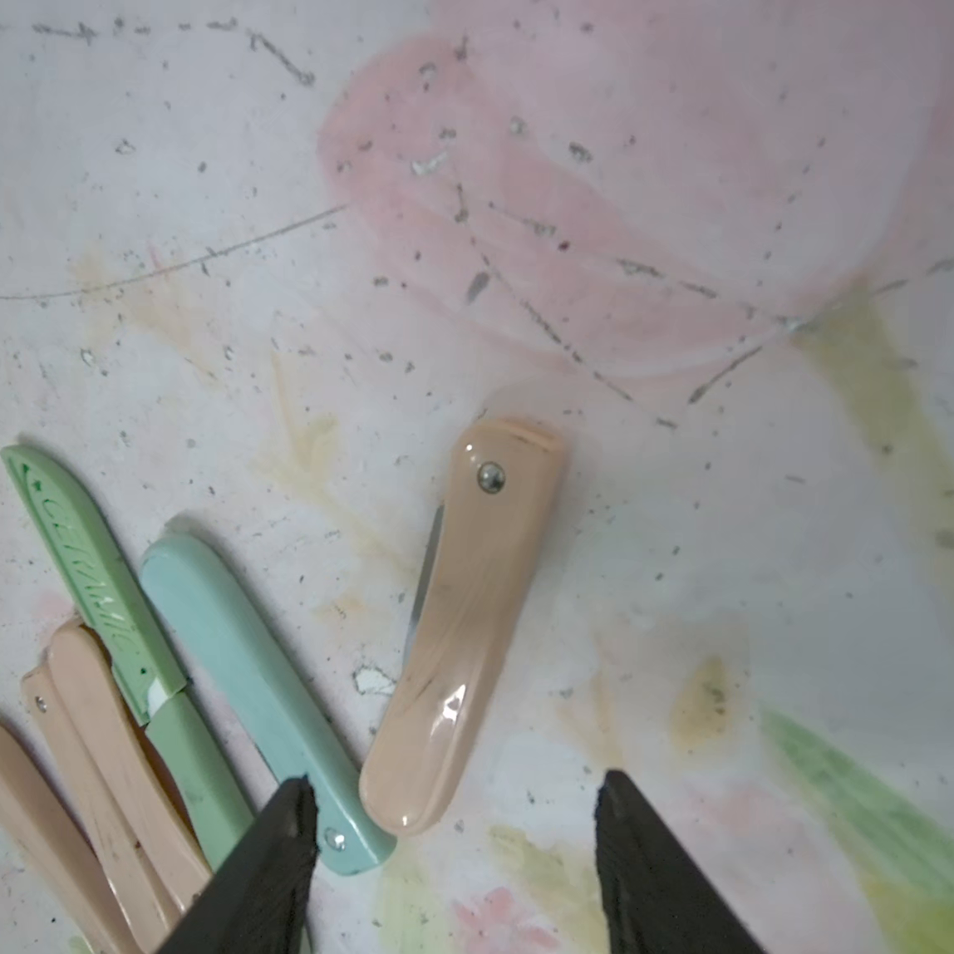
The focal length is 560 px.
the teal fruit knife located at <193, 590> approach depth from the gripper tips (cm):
5.5
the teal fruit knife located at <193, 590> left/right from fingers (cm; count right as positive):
-6.7
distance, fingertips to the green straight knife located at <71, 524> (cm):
13.4
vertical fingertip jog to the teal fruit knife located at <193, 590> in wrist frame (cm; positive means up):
0.2
